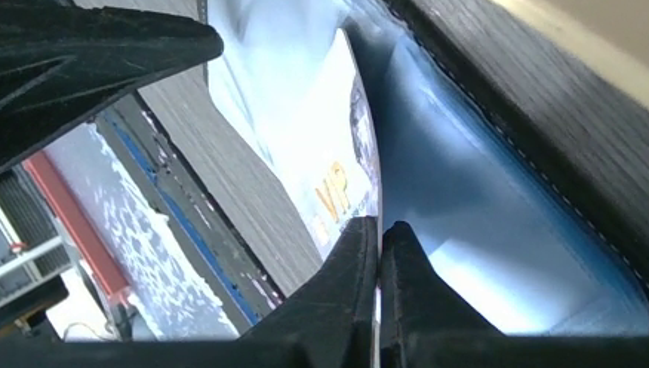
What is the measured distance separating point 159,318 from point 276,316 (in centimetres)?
64.5

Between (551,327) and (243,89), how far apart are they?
0.114 metres

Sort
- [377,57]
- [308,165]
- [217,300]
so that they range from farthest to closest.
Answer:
[217,300]
[308,165]
[377,57]

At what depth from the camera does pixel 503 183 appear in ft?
0.398

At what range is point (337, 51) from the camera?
0.472ft

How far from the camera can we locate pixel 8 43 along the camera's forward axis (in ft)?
0.478

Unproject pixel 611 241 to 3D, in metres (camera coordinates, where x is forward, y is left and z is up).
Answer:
(0.114, -0.053, -0.011)

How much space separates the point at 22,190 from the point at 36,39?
415.2 cm

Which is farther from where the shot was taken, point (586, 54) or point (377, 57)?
point (377, 57)

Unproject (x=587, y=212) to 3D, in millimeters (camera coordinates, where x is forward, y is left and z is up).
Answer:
(115, -49, -5)

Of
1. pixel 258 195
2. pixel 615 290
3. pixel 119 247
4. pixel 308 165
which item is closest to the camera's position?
pixel 615 290

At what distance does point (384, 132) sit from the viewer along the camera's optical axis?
14.5 cm

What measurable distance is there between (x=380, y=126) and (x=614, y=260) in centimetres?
5.8

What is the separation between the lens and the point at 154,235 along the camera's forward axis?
1.558 ft

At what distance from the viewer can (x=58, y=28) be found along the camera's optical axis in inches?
5.99

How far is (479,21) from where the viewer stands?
4.48 inches

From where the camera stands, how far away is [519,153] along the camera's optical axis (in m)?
0.119

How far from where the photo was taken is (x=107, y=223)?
65.4 centimetres

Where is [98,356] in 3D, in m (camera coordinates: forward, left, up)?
(0.035, 0.012, -0.009)

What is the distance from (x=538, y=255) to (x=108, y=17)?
0.114m

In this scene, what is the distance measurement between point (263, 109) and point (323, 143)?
0.102 feet

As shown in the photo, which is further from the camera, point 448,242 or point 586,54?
point 448,242

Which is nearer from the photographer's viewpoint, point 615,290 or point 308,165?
point 615,290
